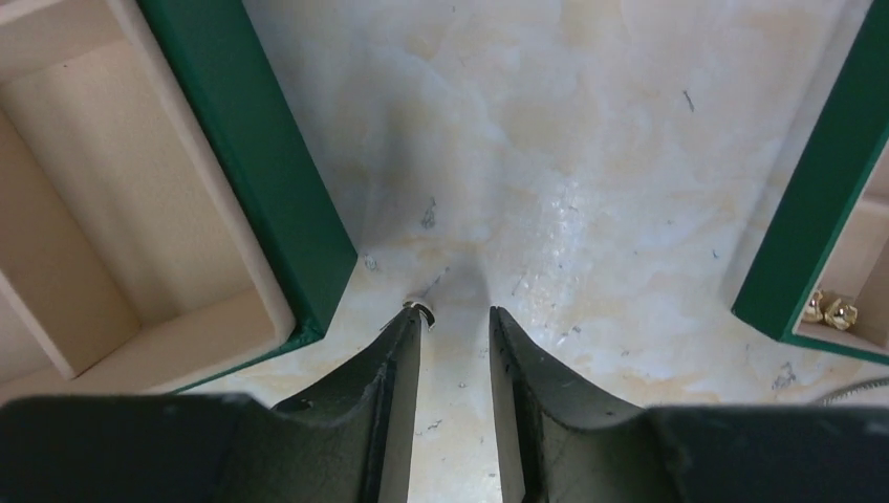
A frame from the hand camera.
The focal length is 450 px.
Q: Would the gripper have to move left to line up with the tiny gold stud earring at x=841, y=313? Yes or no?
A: no
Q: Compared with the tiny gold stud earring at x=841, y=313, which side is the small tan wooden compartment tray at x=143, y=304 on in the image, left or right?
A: left
